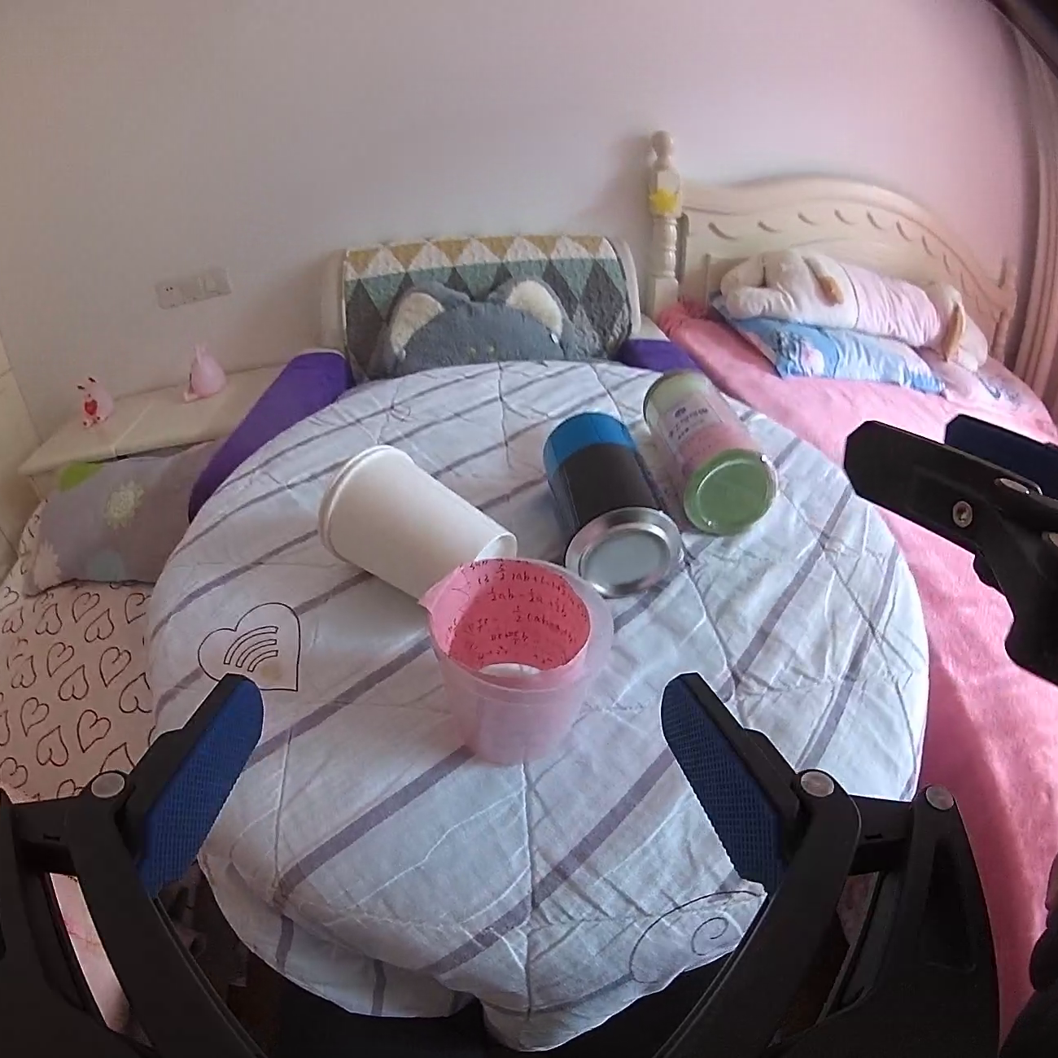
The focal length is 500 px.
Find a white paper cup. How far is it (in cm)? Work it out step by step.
Position in the image: (390, 519)
Edges: (378, 576), (446, 487)
Apparent size = √((446 − 378)² + (576 − 487)²) = 112 px
Actual size ≈ 6.0 cm
Depth = focal length × actual size ÷ apparent size = 500 × 6.0 ÷ 112 = 26.8 cm
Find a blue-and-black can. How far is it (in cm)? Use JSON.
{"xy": [625, 545], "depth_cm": 25.0}
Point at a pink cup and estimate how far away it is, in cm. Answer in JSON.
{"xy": [521, 633], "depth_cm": 22.2}
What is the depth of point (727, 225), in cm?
101.9
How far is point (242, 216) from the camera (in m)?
1.078
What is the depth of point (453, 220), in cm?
111.1
